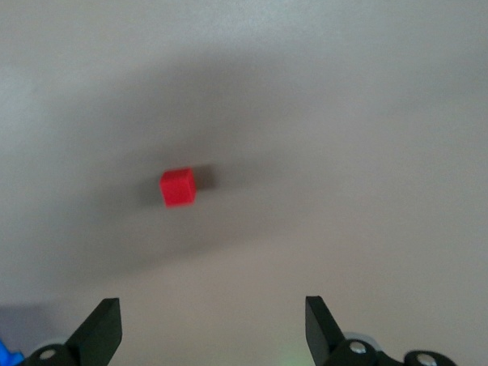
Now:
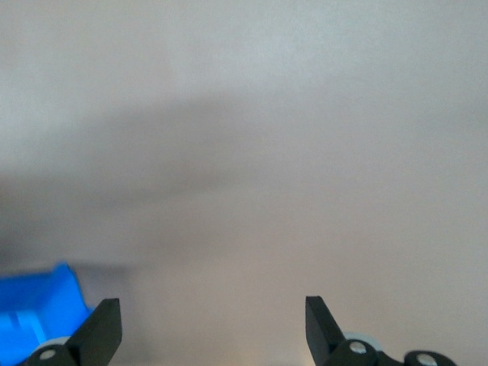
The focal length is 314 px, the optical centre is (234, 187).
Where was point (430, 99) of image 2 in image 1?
[403, 49]
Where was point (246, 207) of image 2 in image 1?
[169, 224]
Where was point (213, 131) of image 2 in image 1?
[100, 132]
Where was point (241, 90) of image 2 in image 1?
[124, 69]
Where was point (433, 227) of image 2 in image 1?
[422, 226]
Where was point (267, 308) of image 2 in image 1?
[223, 336]
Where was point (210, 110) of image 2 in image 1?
[88, 103]
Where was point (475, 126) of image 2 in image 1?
[474, 82]
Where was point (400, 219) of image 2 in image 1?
[376, 219]
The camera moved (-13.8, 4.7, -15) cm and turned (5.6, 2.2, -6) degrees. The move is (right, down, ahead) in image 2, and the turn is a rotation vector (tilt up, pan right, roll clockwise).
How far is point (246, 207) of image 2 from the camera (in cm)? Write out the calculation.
Same point in image 1: (169, 224)
Lens distortion: small
Corrected for the turn = (169, 224) rotated by (-5.6, -2.2, 6) degrees = (150, 248)
Parallax in x = 150 - 246 = -96 px
Pixels from centre = 150 - 234 = -84 px
Depth = (focal length * move right - pixels from centre * move ahead) / parallax = (314 * (-13.8) - (-84) * (-15)) / (-96) = (-4333.2 - 1260) / (-96) = -5593.2 / (-96) = 58.3 cm
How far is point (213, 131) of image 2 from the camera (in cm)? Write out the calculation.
Same point in image 1: (100, 132)
Lens distortion: small
Corrected for the turn = (100, 132) rotated by (-5.6, -2.2, 6) degrees = (93, 148)
Parallax in x = 93 - 213 = -120 px
Pixels from centre = 93 - 234 = -141 px
Depth = (focal length * move right - pixels from centre * move ahead) / parallax = (314 * (-13.8) - (-141) * (-15)) / (-120) = (-4333.2 - 2115) / (-120) = -6448.2 / (-120) = 53.7 cm
